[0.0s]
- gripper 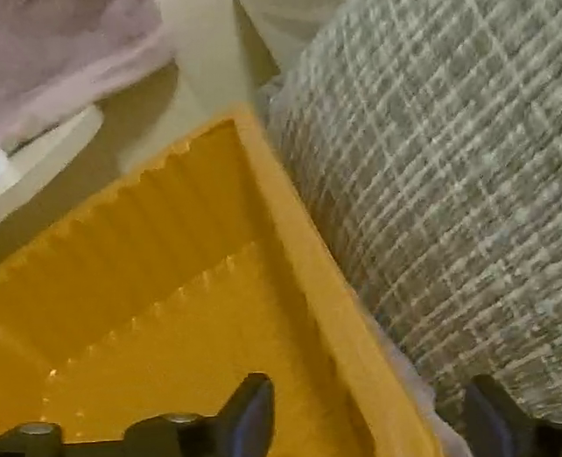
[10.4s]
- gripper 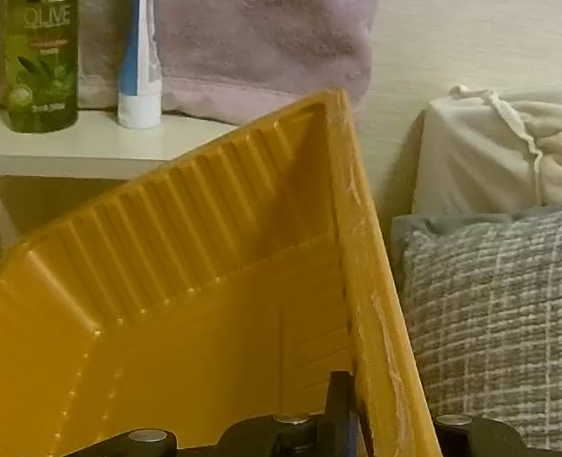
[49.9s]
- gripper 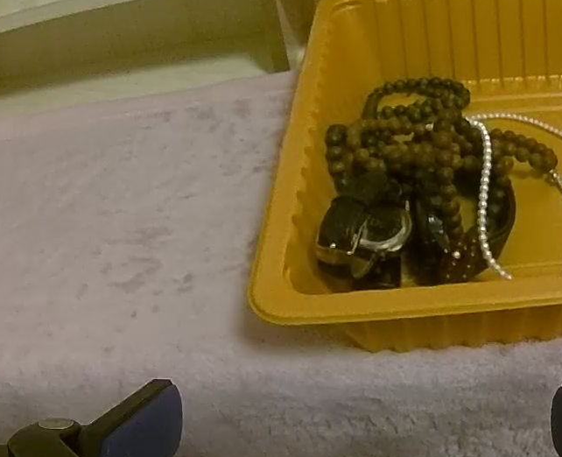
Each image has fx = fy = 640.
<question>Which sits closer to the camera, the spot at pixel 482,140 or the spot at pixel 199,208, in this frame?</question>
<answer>the spot at pixel 482,140</answer>
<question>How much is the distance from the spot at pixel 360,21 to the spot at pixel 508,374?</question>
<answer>248 mm</answer>
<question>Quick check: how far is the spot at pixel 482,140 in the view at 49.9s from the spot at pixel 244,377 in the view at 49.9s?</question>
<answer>153 mm</answer>
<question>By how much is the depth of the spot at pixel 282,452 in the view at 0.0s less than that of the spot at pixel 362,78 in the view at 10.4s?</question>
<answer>188 mm</answer>
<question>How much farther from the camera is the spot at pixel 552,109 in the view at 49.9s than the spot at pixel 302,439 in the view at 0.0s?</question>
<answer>152 mm</answer>
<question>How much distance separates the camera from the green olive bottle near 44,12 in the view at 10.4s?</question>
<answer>349 mm</answer>
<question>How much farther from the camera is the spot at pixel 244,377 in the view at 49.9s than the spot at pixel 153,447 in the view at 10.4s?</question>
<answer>203 mm</answer>
